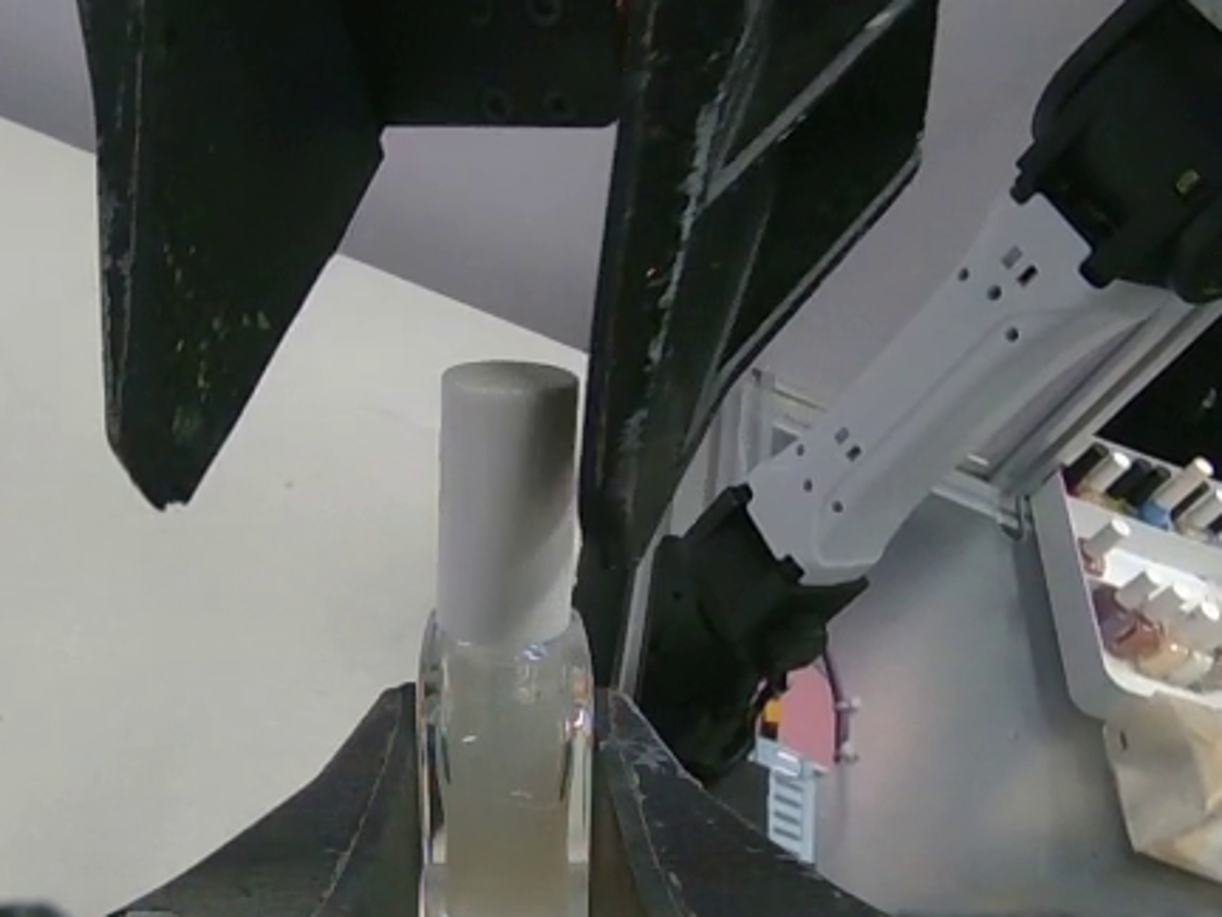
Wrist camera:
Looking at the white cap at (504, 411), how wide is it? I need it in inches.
0.6 inches
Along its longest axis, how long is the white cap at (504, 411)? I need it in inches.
1.2 inches
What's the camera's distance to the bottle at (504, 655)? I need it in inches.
5.0 inches
